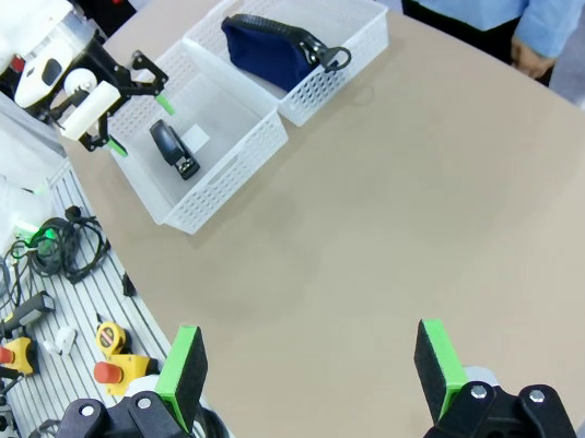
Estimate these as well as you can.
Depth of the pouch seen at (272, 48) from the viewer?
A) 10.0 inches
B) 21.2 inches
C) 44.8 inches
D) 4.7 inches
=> B
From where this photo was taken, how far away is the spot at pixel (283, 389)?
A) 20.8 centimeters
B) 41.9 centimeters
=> B
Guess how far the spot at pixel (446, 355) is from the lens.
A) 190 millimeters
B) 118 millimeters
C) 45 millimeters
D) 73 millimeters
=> B
